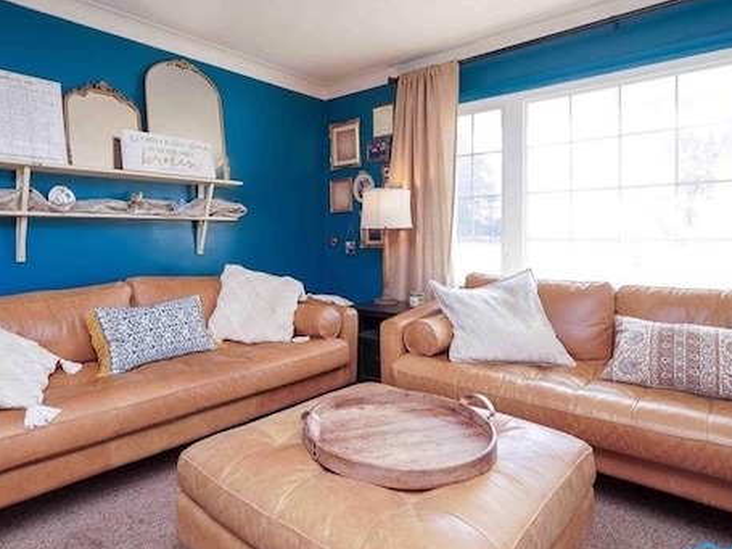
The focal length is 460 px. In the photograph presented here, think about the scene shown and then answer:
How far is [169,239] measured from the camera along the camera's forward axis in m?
3.02

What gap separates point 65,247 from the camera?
251 cm

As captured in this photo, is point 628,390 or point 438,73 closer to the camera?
point 628,390

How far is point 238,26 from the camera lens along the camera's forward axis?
2.84 m

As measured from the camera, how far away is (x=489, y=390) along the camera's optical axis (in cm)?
211

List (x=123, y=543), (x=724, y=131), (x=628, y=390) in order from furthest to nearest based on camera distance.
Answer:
1. (x=724, y=131)
2. (x=628, y=390)
3. (x=123, y=543)

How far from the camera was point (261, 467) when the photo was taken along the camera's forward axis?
4.07ft

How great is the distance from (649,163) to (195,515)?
2.84m

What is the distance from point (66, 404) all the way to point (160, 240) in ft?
4.94

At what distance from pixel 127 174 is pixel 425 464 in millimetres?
2333

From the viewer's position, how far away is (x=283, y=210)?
148 inches

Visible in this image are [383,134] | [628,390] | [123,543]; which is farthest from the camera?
[383,134]

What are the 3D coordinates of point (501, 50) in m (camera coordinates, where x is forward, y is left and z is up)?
(3.01, -0.84, 1.42)

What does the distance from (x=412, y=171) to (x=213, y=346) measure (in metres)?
1.89

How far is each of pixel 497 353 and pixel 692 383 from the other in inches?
29.7

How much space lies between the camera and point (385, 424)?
1505 millimetres

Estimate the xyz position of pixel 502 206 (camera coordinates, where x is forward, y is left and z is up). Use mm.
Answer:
(3206, -911, 457)

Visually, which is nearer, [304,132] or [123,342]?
[123,342]

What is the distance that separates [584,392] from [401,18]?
2.29 m

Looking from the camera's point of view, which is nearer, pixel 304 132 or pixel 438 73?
pixel 438 73

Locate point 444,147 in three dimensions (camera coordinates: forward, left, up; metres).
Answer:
(3.23, -0.53, 0.87)

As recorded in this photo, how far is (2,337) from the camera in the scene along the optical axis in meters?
1.81

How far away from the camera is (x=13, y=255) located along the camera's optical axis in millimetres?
2308
